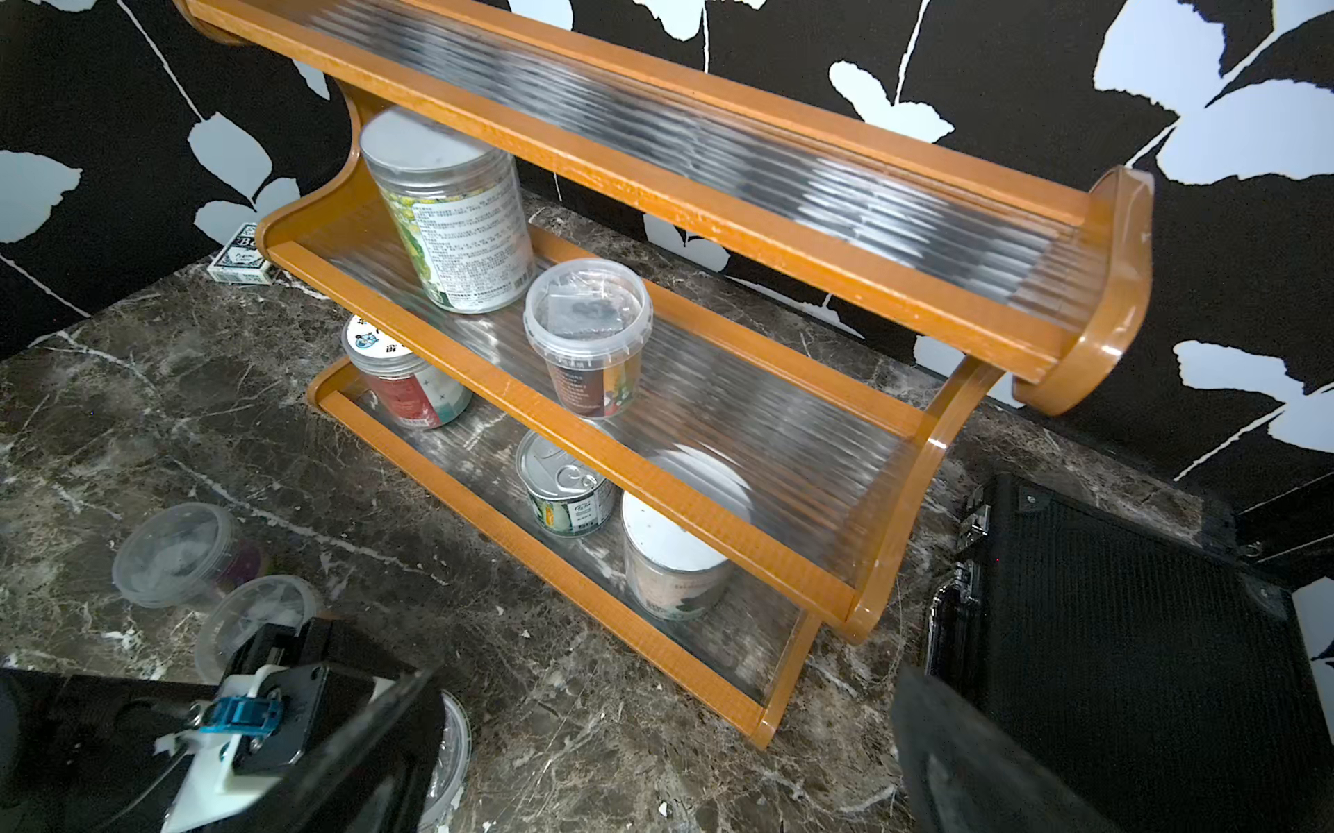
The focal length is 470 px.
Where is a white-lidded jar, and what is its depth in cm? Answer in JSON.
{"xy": [447, 180], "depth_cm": 26.3}
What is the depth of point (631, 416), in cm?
29.8
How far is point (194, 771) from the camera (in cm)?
18.9
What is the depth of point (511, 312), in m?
0.339
